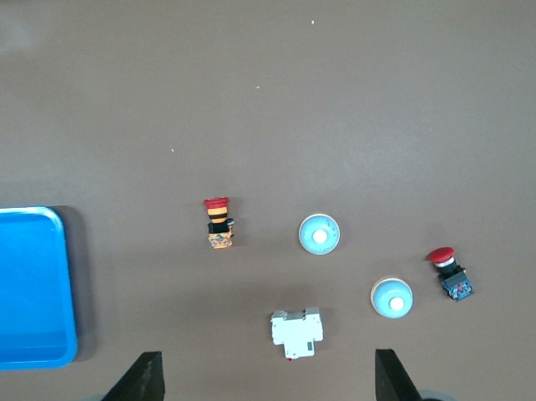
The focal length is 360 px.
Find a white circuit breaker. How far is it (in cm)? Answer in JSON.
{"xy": [297, 330], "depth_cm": 55.6}
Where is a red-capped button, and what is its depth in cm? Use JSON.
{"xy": [441, 255], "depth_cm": 54.4}
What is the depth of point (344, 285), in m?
0.58
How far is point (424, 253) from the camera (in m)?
0.57
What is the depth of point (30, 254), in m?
0.59
